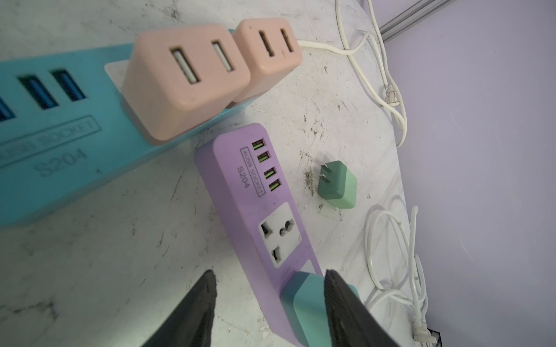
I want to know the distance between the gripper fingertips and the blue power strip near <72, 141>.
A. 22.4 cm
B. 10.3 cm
B
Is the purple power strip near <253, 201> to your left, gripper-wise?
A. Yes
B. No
A
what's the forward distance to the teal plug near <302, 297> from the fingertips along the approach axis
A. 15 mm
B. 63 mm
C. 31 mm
A
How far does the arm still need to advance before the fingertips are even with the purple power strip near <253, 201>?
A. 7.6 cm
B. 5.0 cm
B
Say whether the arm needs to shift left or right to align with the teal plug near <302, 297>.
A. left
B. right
B
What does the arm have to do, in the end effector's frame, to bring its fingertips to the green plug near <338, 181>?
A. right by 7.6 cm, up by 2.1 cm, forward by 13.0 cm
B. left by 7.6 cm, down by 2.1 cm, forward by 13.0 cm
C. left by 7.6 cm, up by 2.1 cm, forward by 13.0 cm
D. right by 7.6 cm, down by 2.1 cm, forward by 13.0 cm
D
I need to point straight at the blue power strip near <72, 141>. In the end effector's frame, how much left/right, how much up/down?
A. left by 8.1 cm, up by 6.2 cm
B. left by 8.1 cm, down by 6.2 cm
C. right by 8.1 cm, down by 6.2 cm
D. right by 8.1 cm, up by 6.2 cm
A
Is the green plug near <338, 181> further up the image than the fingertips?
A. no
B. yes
B
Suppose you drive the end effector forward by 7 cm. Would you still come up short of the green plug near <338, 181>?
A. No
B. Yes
B
